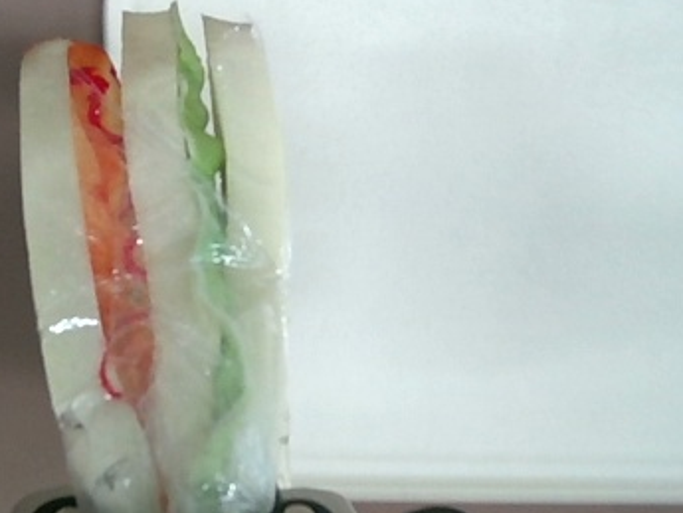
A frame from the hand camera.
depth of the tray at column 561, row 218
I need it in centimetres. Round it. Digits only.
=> 36
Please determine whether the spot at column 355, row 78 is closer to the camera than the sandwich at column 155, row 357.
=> No
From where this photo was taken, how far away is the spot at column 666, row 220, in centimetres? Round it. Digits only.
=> 36
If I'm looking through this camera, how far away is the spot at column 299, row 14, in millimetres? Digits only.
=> 302
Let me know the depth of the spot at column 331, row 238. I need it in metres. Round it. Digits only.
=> 0.34
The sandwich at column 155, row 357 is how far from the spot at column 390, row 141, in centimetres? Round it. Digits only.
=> 23
